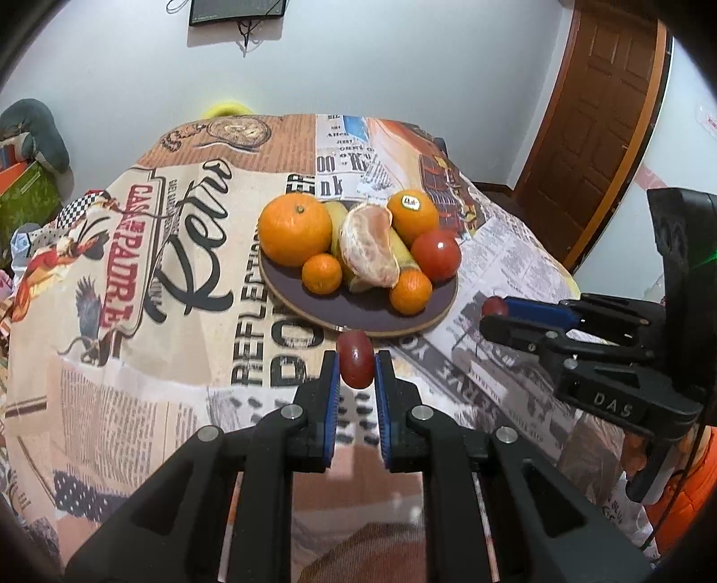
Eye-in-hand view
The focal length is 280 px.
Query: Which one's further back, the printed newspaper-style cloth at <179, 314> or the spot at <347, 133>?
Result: That's the spot at <347, 133>.
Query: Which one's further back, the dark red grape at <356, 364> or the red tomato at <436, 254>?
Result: That's the red tomato.
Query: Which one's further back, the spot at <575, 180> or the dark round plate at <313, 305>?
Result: That's the spot at <575, 180>.
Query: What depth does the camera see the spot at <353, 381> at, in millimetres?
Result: Depth: 118 mm.
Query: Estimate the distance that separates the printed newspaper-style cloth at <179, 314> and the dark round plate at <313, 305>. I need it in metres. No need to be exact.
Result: Around 0.12 m, point to point.
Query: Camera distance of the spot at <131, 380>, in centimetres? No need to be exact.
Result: Close to 14 cm.
